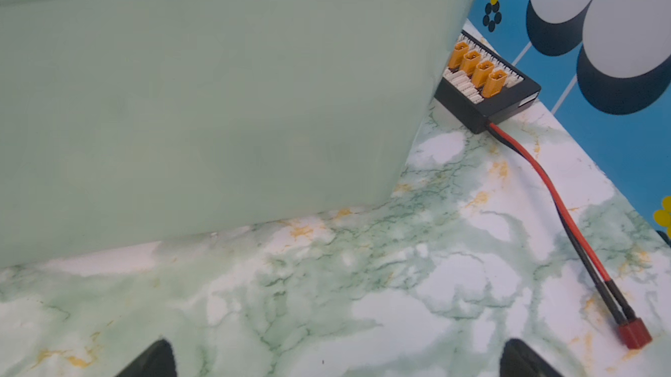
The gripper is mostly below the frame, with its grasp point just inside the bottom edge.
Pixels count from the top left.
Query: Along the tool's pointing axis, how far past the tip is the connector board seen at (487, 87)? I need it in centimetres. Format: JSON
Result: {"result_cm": 21.2}
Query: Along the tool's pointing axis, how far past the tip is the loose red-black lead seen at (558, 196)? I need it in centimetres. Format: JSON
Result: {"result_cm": 12.0}
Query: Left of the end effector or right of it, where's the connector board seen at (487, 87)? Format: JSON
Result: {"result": "right"}
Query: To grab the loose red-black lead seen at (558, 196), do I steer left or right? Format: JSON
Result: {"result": "right"}
